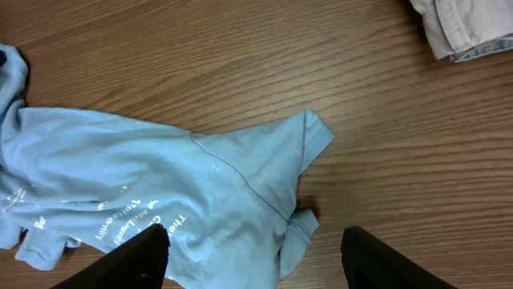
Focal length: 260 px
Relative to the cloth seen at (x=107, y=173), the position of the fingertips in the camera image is lower.
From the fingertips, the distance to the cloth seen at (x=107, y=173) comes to 26 cm.
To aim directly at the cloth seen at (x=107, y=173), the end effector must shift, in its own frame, down.
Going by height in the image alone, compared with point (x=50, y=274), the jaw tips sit higher.
